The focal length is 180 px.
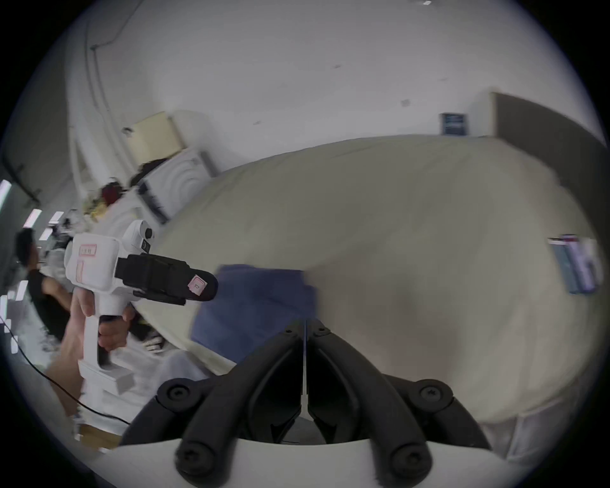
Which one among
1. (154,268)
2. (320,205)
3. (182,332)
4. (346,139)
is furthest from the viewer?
(346,139)

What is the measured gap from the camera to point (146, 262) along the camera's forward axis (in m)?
0.139

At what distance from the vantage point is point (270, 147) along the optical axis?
48.49 inches

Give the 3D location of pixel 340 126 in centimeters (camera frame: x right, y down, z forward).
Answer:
(22.0, -74.3, 96.8)

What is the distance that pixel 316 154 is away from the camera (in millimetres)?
898

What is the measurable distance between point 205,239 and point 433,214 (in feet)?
2.265

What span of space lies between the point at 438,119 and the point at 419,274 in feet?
3.543

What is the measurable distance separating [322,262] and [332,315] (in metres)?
0.108

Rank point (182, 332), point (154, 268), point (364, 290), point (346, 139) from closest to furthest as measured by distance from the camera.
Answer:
point (154, 268)
point (364, 290)
point (182, 332)
point (346, 139)

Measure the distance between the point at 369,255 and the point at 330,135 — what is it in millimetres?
1026

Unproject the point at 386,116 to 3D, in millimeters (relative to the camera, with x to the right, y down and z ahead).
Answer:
(479, -756, 824)

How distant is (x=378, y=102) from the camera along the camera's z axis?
78.0cm

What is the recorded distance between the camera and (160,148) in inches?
41.32

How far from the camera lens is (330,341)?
0.079 meters

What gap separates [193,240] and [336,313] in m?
0.611

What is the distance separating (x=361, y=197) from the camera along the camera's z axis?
45.3 centimetres

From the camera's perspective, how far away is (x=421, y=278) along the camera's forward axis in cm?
24.6

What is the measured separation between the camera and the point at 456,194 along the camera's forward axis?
340 millimetres

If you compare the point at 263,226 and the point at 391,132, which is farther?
the point at 391,132

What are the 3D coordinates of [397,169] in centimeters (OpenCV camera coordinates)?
(30.4, -24.6, 51.3)

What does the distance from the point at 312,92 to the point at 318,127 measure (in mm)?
237

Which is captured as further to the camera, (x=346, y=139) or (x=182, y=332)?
(x=346, y=139)

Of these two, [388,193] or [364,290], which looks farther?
[388,193]
